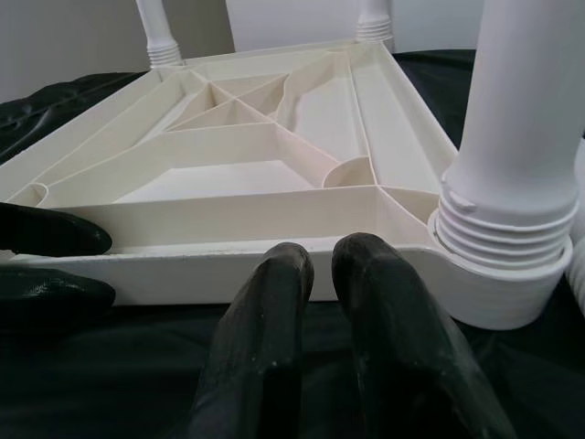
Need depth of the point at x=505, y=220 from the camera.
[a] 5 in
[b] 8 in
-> a
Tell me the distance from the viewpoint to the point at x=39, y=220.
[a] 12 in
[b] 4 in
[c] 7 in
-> c
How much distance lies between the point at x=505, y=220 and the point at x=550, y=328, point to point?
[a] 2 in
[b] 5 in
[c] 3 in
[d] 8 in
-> a
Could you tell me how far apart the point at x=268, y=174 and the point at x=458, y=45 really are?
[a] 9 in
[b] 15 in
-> b
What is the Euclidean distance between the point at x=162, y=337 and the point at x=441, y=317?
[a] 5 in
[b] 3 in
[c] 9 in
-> a
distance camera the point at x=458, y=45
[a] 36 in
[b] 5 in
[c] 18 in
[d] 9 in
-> c
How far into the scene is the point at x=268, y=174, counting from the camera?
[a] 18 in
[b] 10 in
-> b
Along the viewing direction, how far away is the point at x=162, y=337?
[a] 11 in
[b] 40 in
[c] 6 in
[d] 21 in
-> c
